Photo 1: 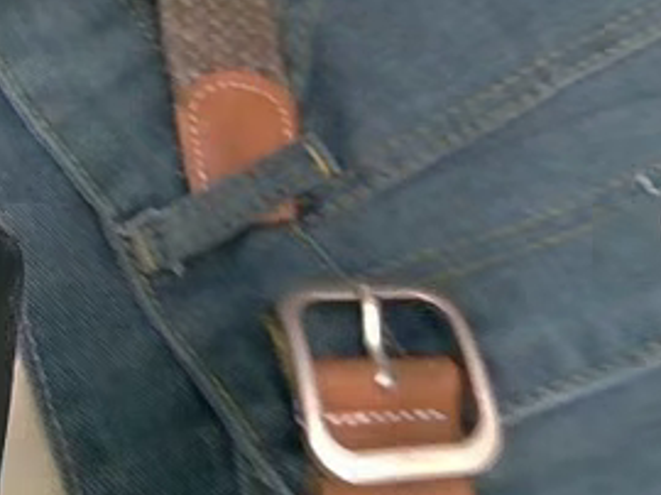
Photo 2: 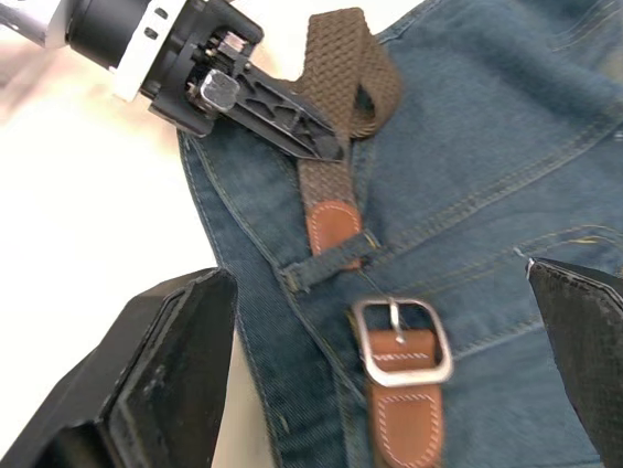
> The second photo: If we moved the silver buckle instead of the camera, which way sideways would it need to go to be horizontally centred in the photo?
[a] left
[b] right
a
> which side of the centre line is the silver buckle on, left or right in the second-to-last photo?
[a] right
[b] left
a
